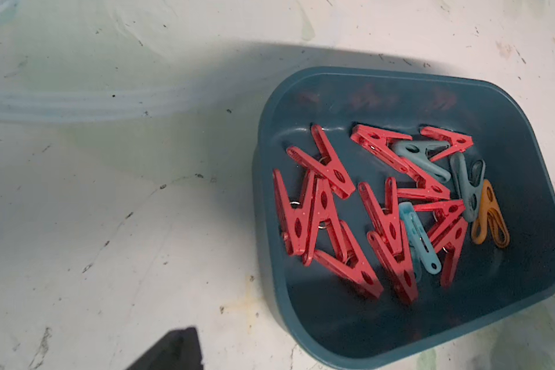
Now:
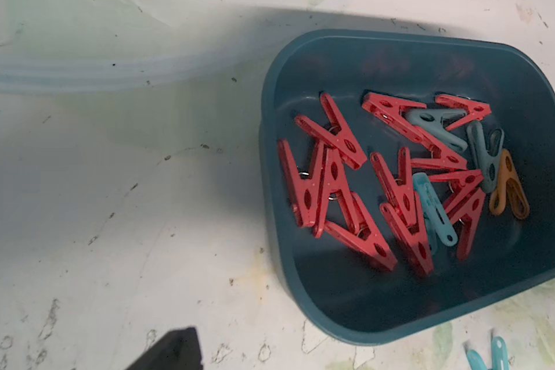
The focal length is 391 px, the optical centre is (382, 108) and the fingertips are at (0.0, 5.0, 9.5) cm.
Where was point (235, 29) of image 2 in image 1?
[231, 63]
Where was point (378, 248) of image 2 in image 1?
[365, 276]
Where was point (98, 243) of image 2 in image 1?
[92, 271]
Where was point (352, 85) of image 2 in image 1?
[341, 117]
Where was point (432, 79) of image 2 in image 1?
[418, 112]
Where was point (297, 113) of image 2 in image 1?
[289, 145]
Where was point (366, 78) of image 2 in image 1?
[355, 111]
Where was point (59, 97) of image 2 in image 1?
[60, 127]
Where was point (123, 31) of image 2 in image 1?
[123, 63]
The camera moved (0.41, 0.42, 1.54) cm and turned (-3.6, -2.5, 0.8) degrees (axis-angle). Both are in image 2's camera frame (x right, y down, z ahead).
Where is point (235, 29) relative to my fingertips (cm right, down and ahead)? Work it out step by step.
Match in image 1: (231, 63)
Lens distortion: small
Without the rotation = (231, 63) rotated by (3.6, 2.5, -0.8) degrees = (248, 41)
Parallax in x = 248 - 235 = 13 px
Pixels from centre = 248 - 382 = -134 px
Depth = (focal length * move right - pixels from centre * move ahead) / parallax = (391 * 0.41 - (-134) * 1.54) / 13 = (160.31 - (-206.36)) / 13 = 366.67 / 13 = 28.2 cm
Right of the camera ≈ -10.6 cm
Down from the camera ≈ -5.3 cm
From the fingertips = (right, down, depth) - fingertips = (-10.6, -5.3, 28.2) - (0.0, 5.0, 9.5) = (-10.6, -10.3, 18.7) cm
Between the fingers? no
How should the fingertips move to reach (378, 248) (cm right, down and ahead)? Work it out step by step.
Match in image 1: (365, 276)
Lens distortion: small
Without the rotation = (365, 276) rotated by (3.6, 2.5, -0.8) degrees = (384, 248)
Parallax in x = 384 - 378 = 6 px, too small to triangulate
Depth ≈ 27.0 cm
Right of the camera ≈ -0.3 cm
Down from the camera ≈ 9.1 cm
From the fingertips = (right, down, depth) - fingertips = (-0.3, 9.1, 27.0) - (0.0, 5.0, 9.5) = (-0.3, 4.1, 17.5) cm
Between the fingers? no
